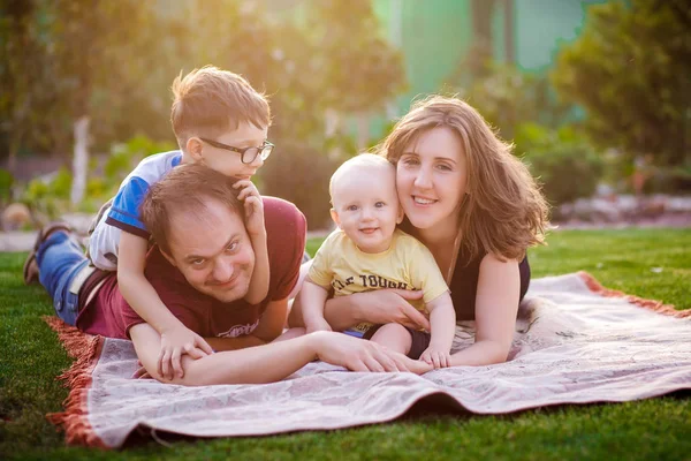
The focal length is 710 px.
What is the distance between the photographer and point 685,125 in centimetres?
1212

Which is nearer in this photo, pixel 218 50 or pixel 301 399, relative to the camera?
pixel 301 399

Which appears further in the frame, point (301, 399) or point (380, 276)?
point (380, 276)

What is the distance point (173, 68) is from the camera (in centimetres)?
1634

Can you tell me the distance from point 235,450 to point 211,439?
0.12 m

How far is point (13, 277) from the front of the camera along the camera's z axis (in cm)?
506

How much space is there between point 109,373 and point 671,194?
11985 millimetres

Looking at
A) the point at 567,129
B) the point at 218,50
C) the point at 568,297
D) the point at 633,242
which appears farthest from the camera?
the point at 567,129

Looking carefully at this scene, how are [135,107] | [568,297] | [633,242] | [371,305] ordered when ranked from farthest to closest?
[135,107], [633,242], [568,297], [371,305]

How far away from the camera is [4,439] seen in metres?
2.08

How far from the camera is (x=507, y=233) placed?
9.95 feet

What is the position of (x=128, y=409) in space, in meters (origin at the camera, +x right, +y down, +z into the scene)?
(-0.69, 0.57, 2.24)

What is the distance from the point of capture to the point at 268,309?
10.5ft

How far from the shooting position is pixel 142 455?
194cm

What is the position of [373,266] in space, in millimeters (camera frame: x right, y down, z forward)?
(122, 157, 3049)

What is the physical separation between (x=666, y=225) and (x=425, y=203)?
771cm

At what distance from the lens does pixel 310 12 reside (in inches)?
598

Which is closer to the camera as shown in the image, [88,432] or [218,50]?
[88,432]

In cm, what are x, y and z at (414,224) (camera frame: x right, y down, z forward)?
(29, -3, 301)

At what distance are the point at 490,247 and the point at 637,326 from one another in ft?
3.56

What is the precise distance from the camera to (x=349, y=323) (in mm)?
3084

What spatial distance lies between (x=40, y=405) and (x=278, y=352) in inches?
32.1

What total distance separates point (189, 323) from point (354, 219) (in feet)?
2.60
